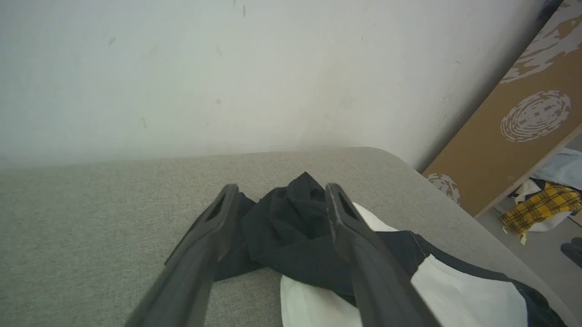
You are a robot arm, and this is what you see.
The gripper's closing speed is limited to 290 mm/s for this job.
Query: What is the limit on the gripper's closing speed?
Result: The gripper's closing speed is limited to 290 mm/s.
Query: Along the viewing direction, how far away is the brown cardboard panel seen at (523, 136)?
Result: roughly 673 millimetres
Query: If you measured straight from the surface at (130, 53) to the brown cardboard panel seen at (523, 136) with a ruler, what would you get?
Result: roughly 1026 millimetres
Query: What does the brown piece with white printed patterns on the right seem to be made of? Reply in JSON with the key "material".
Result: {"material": "cardboard"}
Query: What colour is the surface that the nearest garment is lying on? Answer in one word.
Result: Grey
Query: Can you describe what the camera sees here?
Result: Two dark gripper fingers reach toward a crumpled black and white garment lying on a grey fabric-like surface. A plain pale wall is behind it. On the right there is a brown board with white printed patterns, and more clothes, including a yellow and black checked one, are beyond it.
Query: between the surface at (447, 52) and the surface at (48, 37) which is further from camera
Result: the surface at (447, 52)
